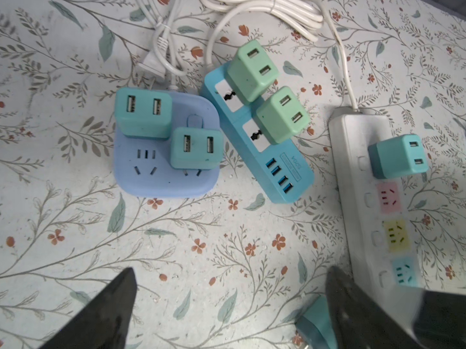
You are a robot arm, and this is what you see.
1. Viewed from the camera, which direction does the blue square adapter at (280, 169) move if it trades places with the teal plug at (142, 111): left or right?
Left.
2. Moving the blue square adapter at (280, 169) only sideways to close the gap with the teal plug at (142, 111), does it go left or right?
Left.
